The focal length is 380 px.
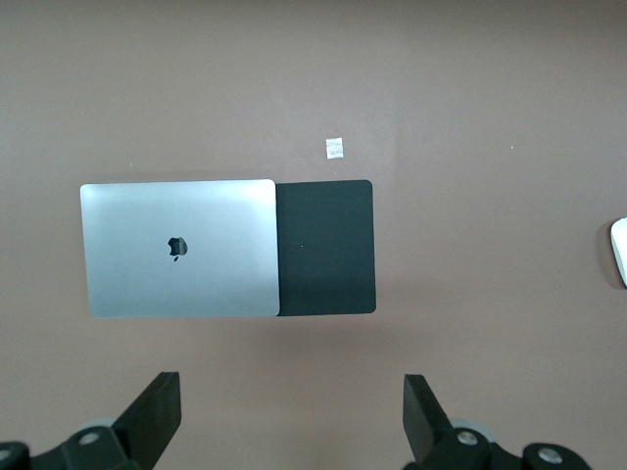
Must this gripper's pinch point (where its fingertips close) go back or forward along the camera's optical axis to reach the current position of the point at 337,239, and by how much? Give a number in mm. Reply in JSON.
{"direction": "forward", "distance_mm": 419}

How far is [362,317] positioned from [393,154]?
10.07 inches

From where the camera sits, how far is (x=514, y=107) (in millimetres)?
559

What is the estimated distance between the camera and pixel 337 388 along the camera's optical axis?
0.607 meters

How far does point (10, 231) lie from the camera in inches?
23.63

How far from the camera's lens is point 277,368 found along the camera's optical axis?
1.992 feet

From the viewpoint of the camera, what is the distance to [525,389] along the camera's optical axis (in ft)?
1.961

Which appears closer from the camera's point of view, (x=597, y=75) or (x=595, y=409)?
(x=597, y=75)

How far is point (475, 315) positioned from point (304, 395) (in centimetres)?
29.9

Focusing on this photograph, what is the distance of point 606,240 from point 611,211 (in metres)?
0.045

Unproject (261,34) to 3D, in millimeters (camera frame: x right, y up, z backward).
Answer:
(-83, 304, -561)

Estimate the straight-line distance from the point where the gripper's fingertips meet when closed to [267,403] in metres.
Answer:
0.498

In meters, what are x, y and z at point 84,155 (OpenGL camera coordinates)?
(-0.361, 0.131, -0.585)

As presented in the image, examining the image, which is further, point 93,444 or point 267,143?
point 267,143

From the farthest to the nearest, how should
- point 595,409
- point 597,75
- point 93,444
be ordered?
point 595,409, point 597,75, point 93,444

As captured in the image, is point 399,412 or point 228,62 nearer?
point 228,62

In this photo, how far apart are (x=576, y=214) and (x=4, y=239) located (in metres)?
0.895

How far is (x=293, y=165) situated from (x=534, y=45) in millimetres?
395

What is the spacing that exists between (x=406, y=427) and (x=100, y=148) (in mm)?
612

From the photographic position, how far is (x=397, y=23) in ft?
1.815

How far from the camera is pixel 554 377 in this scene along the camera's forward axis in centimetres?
59.5

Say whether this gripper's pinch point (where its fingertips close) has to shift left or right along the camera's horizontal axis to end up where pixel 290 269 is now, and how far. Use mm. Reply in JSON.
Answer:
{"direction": "left", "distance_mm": 30}

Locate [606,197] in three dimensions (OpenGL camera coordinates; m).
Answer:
(0.438, 0.063, -0.567)

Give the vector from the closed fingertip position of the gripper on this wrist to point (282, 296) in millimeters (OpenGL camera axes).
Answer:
(-43, -27, -428)

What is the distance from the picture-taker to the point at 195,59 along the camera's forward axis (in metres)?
0.567

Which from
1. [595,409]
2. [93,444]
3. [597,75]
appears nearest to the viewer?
[93,444]

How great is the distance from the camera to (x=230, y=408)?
0.616 metres
